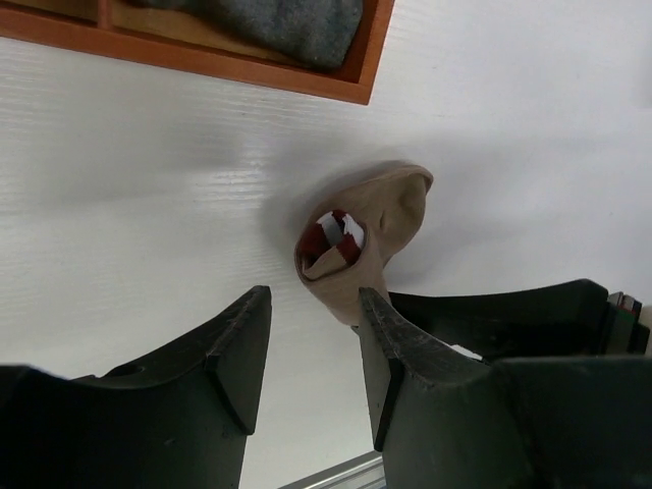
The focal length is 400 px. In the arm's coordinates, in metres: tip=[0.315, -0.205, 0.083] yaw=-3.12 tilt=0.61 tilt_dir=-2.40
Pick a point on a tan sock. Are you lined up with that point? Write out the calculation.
Tan sock: pixel (385, 204)
Spot straight below the gripper: (251, 222)
Error right in the image: about 0.077 m
Error up in the image: about -0.003 m
Image right, in the arm's axes = (cos(yaw), sin(yaw)) = (cos(-3.12), sin(-3.12)) = (-1.000, -0.022)
Image up, in the arm's axes = (-sin(yaw), cos(yaw)) = (0.022, -1.000)
Move = error right * image right + error up * image up = 0.077 * (-1.000, -0.022) + (-0.003) * (0.022, -1.000) = (-0.077, 0.001) m
Goal = tip + move = (0.315, -0.205) + (-0.077, 0.001) = (0.238, -0.204) m
Distance to move = sqrt((-0.077)^2 + 0.001^2) = 0.077 m
Lined up (within 0.02 m)? 0.077 >= 0.02, so no
